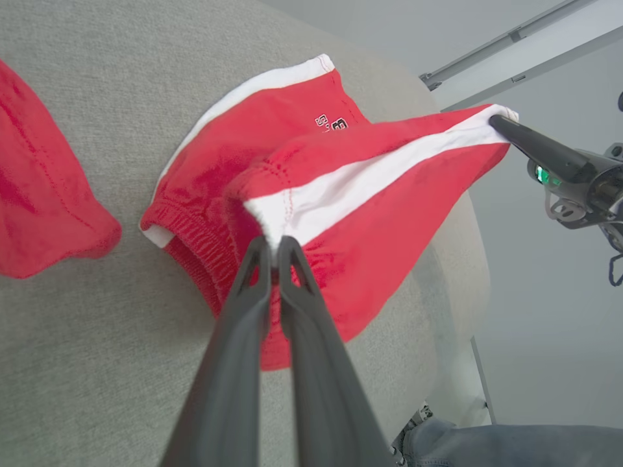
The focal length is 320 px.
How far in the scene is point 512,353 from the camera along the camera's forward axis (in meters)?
1.114

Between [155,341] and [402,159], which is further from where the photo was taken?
[402,159]

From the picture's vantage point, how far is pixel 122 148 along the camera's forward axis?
0.175 meters

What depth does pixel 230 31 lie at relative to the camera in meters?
0.268

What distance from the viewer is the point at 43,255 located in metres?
0.118

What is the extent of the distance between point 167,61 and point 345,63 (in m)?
0.258

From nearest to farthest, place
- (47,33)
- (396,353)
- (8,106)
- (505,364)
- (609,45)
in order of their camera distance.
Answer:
(8,106)
(47,33)
(396,353)
(609,45)
(505,364)

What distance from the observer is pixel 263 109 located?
0.256 metres

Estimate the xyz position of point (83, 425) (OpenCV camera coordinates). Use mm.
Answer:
(-107, 91, 140)

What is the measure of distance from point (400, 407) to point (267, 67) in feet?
1.160

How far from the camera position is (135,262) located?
167 mm

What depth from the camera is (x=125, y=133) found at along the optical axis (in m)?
0.178

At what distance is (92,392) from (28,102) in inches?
5.61

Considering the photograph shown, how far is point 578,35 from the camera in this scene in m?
0.936

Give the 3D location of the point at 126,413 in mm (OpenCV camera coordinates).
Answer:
(-93, 92, 153)

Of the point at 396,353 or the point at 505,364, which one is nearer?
the point at 396,353

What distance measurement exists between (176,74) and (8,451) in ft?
0.753

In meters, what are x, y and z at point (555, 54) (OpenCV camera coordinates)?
(0.731, -0.537, 0.969)

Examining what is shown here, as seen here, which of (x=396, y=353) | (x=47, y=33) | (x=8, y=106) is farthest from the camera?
(x=396, y=353)

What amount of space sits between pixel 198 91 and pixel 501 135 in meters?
0.272

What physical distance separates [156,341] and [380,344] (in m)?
0.214

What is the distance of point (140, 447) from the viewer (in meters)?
0.156
